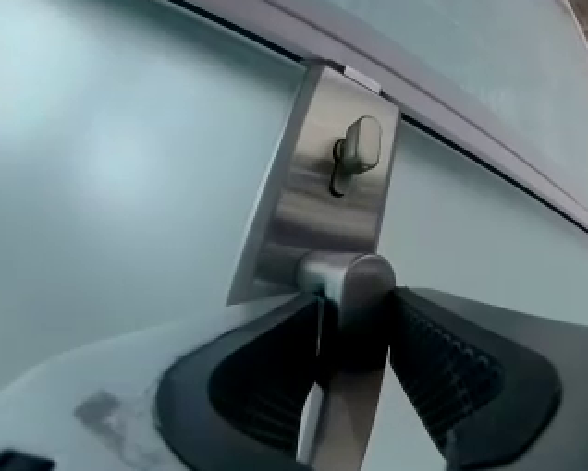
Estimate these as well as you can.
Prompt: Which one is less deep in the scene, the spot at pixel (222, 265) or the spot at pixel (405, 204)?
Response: The spot at pixel (222, 265)

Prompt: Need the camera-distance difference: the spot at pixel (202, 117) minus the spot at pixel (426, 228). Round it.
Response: Roughly -2 inches

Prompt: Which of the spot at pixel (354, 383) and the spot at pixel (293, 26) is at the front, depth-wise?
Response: The spot at pixel (354, 383)

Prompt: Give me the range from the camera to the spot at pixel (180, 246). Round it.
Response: Roughly 6 inches

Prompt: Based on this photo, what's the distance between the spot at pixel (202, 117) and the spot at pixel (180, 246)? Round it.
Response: Roughly 3 inches

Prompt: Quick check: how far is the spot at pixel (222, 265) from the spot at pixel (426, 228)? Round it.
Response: Roughly 7 inches

